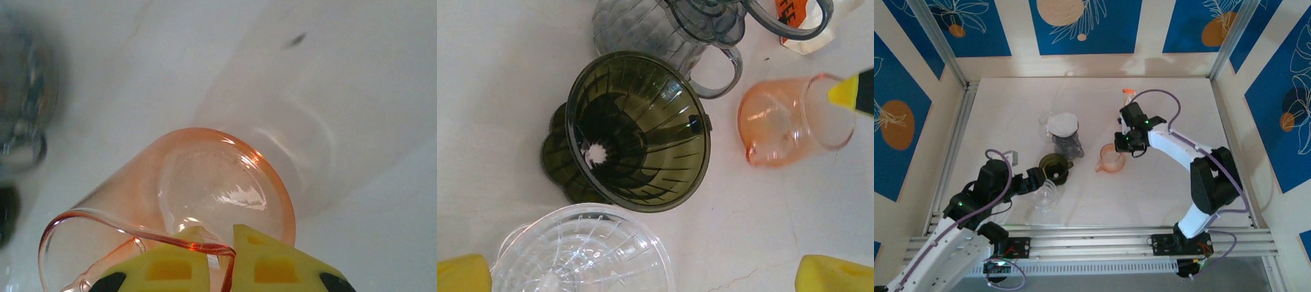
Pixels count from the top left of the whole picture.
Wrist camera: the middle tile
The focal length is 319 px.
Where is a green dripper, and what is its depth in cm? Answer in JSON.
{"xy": [638, 133], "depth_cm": 25.8}
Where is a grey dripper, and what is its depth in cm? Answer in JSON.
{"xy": [662, 24], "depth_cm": 22.7}
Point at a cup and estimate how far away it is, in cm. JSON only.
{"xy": [783, 125], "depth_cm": 30.9}
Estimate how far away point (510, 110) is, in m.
0.240
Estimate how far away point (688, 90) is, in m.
0.228
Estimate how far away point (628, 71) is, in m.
0.217
